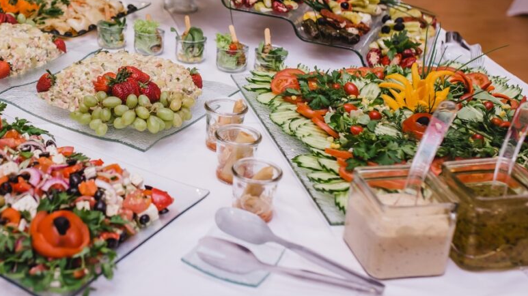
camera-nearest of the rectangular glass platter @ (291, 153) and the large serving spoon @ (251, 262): large serving spoon
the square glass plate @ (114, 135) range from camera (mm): 1419
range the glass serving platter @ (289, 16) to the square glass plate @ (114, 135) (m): 0.483
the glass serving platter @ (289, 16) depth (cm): 174.4
